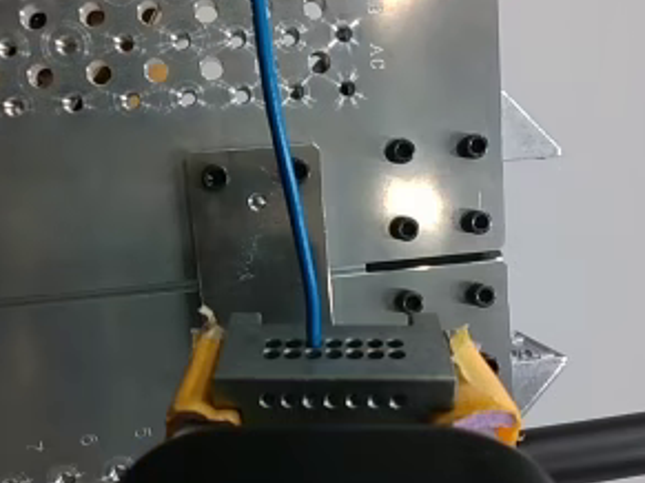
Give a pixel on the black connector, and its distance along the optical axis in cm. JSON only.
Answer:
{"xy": [335, 395], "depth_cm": 11.2}

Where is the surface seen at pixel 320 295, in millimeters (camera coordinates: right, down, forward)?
(-1, 21, 259)

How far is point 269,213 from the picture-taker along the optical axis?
9.89 inches

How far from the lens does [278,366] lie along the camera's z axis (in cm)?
11.4

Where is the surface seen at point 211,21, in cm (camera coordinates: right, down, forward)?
(-4.0, -8.0, 24.6)

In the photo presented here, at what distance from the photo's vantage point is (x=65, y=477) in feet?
0.828

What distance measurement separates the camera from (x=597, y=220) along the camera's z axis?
1.049ft

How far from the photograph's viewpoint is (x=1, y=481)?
249 mm

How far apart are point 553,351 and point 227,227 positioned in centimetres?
16.0

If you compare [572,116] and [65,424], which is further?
[572,116]

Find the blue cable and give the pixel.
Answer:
(289, 176)

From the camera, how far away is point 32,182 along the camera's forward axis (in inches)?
9.49

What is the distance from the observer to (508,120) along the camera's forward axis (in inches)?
11.11

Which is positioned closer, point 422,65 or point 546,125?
point 422,65

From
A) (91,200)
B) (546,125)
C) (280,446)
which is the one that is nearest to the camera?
(280,446)

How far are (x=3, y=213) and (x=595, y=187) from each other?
0.255 metres

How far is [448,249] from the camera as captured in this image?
0.269 m

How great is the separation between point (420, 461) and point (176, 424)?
48 millimetres

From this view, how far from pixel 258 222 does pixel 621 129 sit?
0.182 metres
